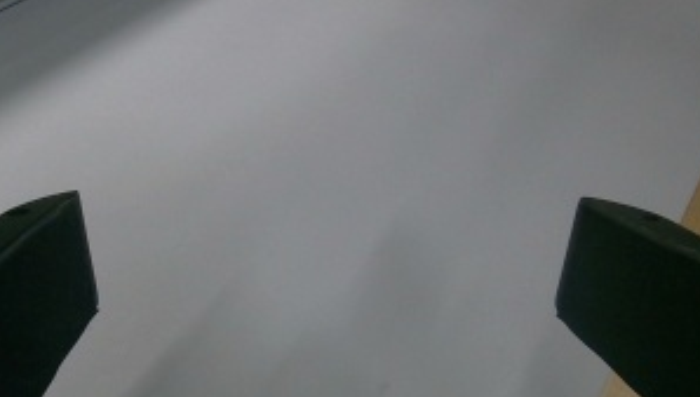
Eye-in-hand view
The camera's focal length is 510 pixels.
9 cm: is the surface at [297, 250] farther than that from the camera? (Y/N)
Y.
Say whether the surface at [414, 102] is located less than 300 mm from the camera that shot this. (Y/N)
Y.
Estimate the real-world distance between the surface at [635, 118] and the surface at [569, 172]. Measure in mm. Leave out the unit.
46
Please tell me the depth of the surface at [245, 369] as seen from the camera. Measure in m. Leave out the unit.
0.123
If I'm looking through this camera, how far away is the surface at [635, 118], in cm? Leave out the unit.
20.8
